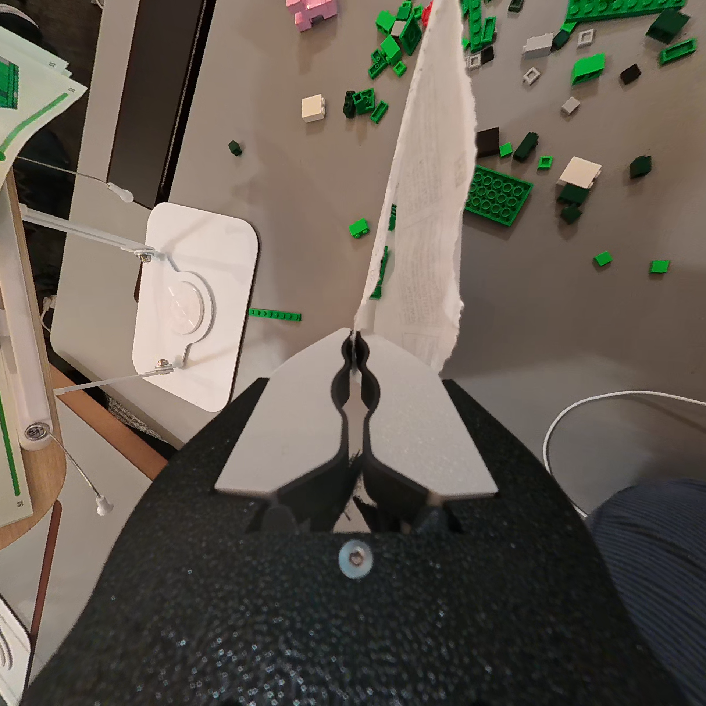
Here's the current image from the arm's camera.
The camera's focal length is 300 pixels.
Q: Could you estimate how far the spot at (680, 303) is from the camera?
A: 20.2 cm
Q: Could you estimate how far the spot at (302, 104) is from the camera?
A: 28.4 cm
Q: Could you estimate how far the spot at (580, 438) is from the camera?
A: 23.1 cm
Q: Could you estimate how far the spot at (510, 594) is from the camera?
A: 4.6 cm
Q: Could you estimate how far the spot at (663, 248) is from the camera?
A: 20.2 cm
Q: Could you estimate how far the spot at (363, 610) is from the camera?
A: 4.4 cm
